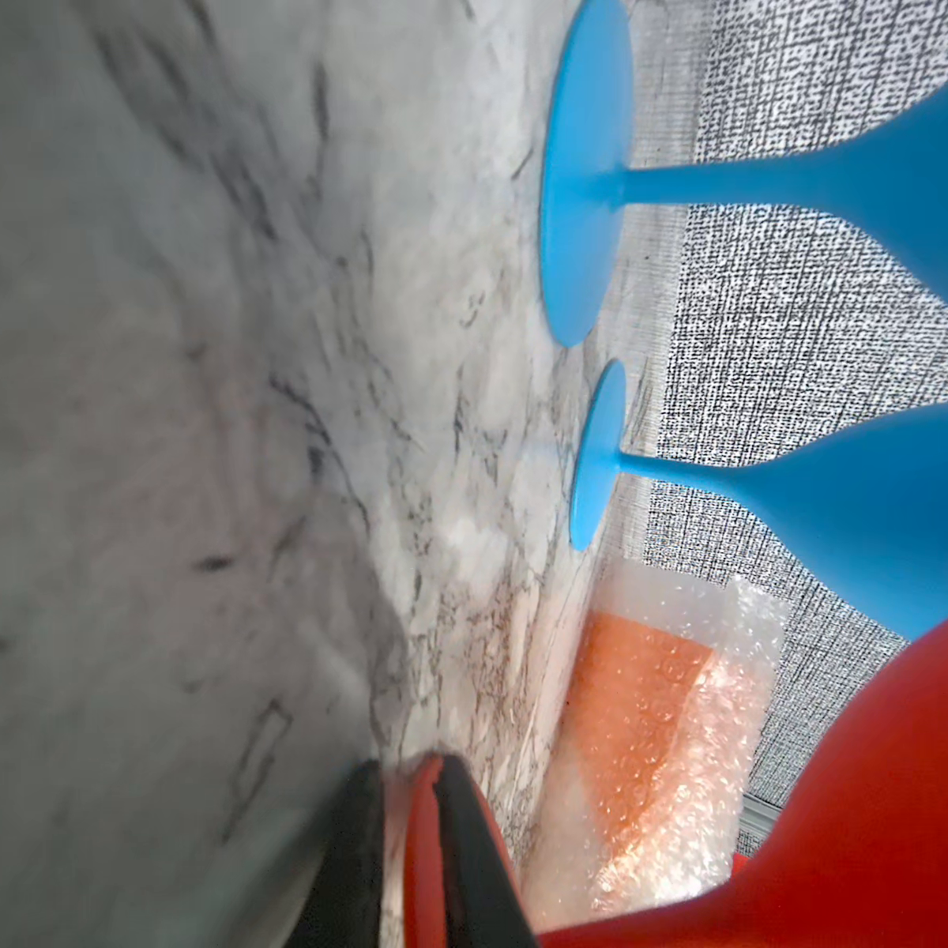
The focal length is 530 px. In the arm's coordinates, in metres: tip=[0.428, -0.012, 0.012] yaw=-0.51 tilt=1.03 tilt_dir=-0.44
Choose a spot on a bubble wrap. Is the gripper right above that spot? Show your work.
Bubble wrap: at (674, 676)
Where the gripper would land: (381, 773)
Gap right in the image ≈ 0.181 m
Gap up in the image ≈ -0.097 m (as if seen from straight overhead; perspective puts the point's pixel above the landing spot)
Image right, in the arm's axes = (cos(yaw), sin(yaw)) = (cos(-0.51), sin(-0.51)) = (0.873, -0.488)
Image up, in the arm's axes = (-sin(yaw), cos(yaw)) = (0.488, 0.873)
Move = gap right × image right + gap up × image up = 0.181 × (0.873, -0.488) + (-0.097) × (0.488, 0.873) = (0.111, -0.173) m
Goal = tip + move = (0.428, -0.012) + (0.111, -0.173) = (0.539, -0.185) m
Distance to move = √(0.111² + (-0.173)²) = 0.206 m
Lined up (within 0.02 m)? 0.206 ≥ 0.02, so no
